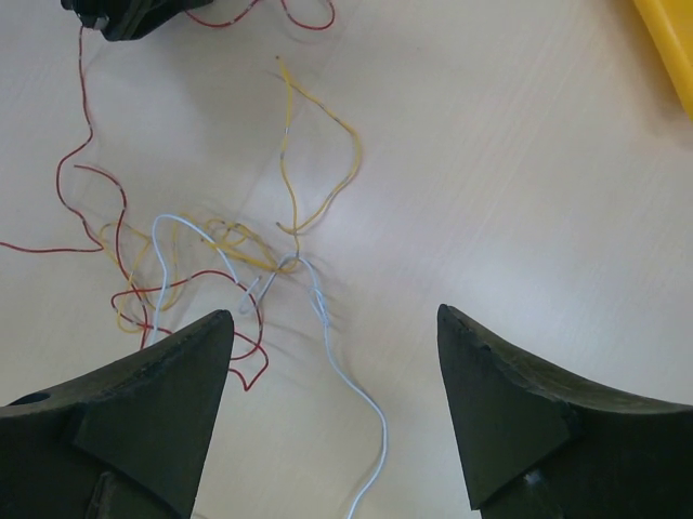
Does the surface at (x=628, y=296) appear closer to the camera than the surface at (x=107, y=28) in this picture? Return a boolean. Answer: False
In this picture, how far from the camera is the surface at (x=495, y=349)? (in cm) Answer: 10.1 centimetres
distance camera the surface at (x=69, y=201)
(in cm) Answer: 28.1 centimetres
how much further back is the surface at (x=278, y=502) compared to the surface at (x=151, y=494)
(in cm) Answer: 17.5 centimetres
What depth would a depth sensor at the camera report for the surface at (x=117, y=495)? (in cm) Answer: 7.6 centimetres
